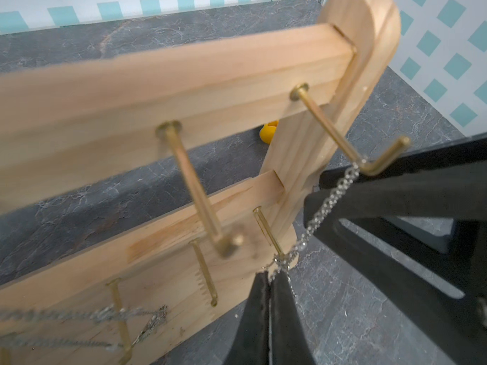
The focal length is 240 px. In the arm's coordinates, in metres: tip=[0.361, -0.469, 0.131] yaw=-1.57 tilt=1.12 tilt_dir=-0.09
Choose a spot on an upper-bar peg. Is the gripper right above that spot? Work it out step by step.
Upper-bar peg: pixel (300, 92)
Spot straight below the gripper: (242, 317)
Offset right in the image ≈ -0.001 m
Offset up in the image ≈ 0.041 m
Image right, in the arm's axes = (cos(yaw), sin(yaw)) = (cos(-1.57), sin(-1.57)) = (0.001, -1.000)
Image up, in the arm's axes = (-sin(yaw), cos(yaw)) = (1.000, 0.001)
Move = offset right × image right + offset up × image up = -0.001 × (0.001, -1.000) + 0.041 × (1.000, 0.001) = (0.041, 0.001) m
Goal = tip + move = (0.361, -0.469) + (0.041, 0.001) = (0.402, -0.468) m
Distance to move = √(0.041² + 0.001²) = 0.041 m
Lined up (within 0.02 m)? 0.041 ≥ 0.02, so no
